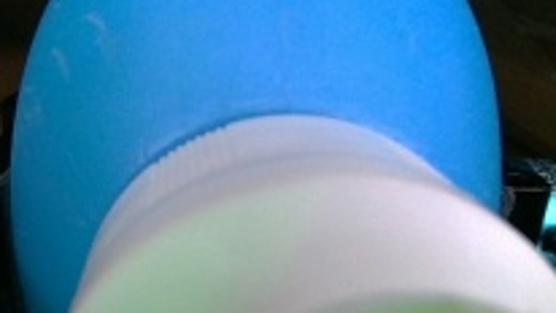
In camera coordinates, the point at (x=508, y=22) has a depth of 9.7 cm.
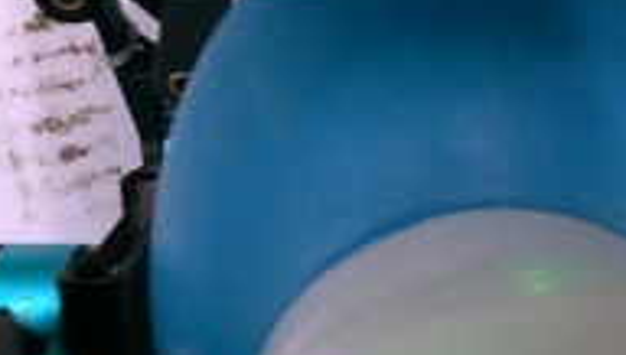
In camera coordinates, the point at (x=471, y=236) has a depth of 6.8 cm.
